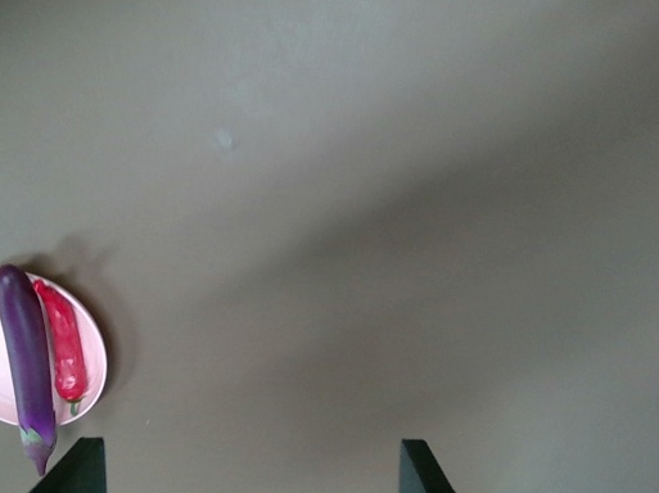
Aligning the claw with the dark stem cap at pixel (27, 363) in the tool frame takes 26.0 centimeters left and 7.6 centimeters down.
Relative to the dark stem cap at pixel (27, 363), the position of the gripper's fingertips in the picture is lower.
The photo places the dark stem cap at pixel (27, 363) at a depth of 51.5 centimeters.
